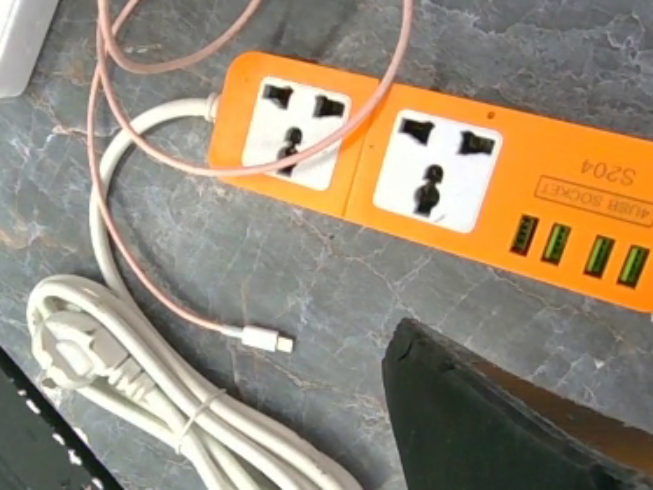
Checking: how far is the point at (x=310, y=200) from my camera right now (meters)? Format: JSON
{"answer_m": 0.27}

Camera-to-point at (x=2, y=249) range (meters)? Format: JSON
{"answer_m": 0.35}

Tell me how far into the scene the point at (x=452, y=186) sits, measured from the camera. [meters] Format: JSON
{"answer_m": 0.26}

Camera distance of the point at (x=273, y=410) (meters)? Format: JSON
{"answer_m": 0.32}

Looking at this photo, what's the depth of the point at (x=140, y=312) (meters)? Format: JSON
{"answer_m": 0.33}

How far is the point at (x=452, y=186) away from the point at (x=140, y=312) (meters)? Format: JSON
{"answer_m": 0.15}

